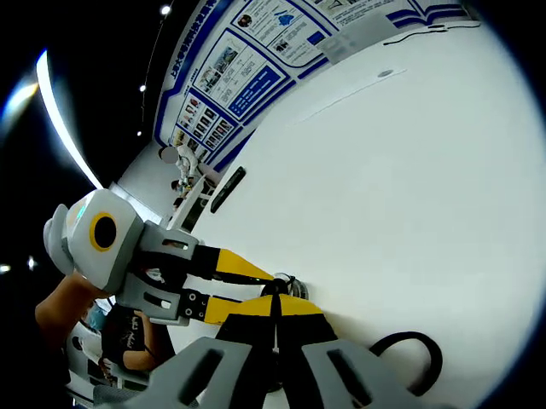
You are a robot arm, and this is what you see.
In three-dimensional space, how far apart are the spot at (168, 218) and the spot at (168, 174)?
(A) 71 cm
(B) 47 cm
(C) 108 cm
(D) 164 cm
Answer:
C
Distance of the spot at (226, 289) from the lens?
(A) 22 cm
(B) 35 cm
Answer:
A
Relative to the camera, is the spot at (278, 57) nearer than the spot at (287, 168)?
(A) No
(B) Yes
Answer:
A
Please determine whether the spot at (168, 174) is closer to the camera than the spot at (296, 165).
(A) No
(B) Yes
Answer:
A
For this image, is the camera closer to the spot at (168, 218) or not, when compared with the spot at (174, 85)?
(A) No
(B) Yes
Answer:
A
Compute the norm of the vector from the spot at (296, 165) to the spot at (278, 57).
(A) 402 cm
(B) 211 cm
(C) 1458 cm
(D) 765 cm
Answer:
B
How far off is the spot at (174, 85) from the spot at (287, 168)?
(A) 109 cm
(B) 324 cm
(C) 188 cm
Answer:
B
